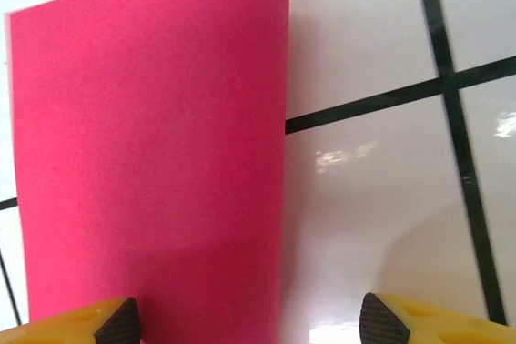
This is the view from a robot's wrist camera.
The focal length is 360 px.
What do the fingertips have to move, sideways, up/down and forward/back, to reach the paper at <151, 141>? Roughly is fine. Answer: Left: 2cm, then up: 4cm, then forward: 2cm
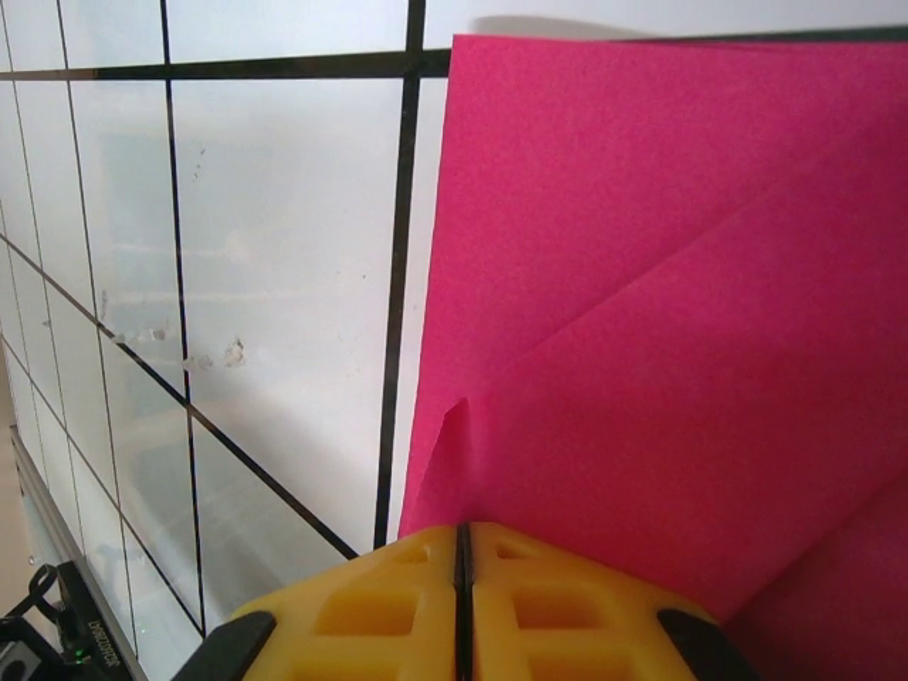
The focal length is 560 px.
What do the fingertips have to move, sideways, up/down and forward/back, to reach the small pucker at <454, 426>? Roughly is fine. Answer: Left: 0cm, then up: 2cm, then forward: 1cm
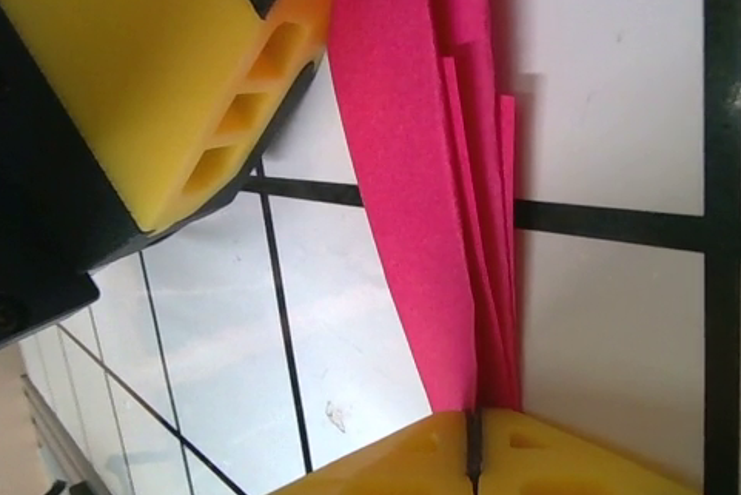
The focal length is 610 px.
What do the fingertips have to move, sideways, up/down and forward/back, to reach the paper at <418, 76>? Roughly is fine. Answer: Left: 1cm, then up: 5cm, then forward: 1cm
